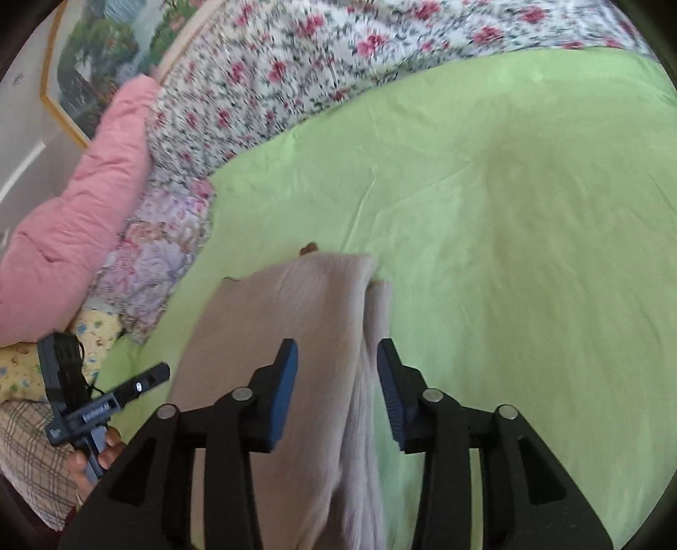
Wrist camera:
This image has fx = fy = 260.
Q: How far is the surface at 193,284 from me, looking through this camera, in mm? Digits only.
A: 495
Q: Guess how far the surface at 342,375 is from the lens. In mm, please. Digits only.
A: 152
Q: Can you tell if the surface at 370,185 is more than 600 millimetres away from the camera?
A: no
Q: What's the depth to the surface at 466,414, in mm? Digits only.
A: 73
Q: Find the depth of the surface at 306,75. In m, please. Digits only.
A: 0.340
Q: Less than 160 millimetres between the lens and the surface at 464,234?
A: no
